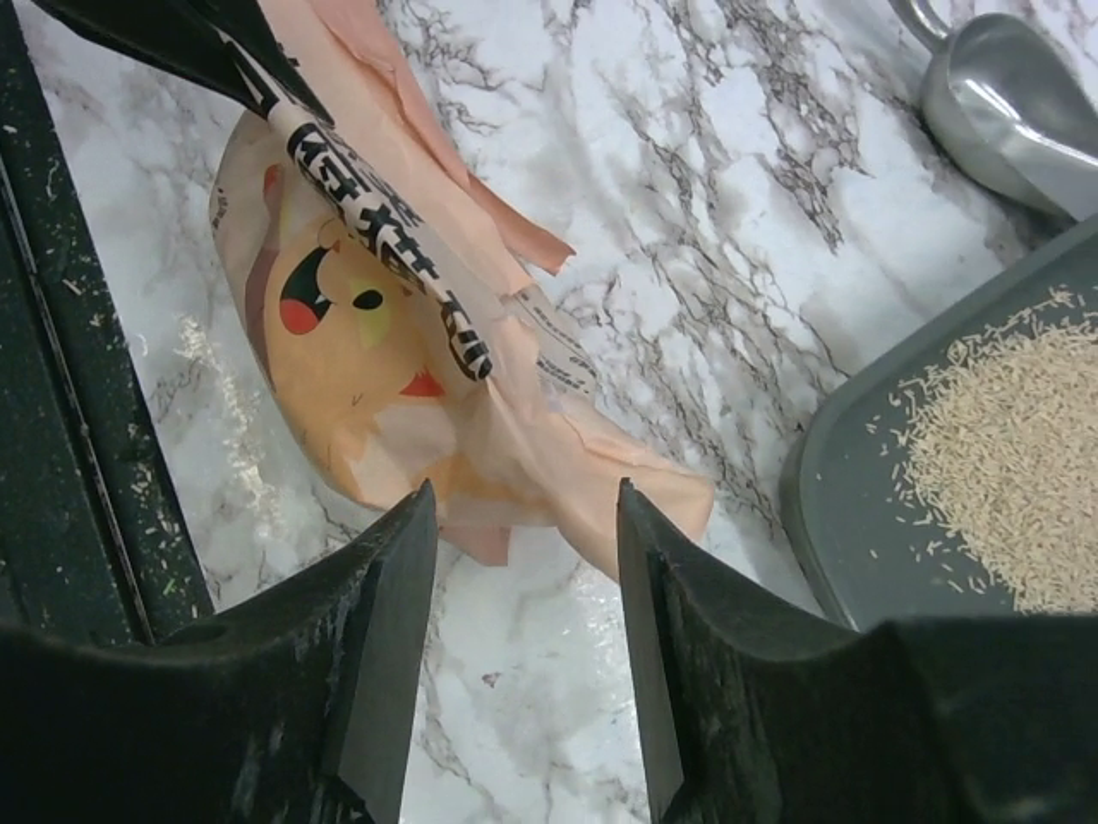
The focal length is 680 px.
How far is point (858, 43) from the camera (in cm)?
41.6
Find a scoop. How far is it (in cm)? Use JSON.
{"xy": [1007, 110], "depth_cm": 40.3}
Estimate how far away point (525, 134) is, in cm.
37.7
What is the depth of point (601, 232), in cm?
37.3
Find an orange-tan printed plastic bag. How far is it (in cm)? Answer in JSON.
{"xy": [417, 359], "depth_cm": 23.4}
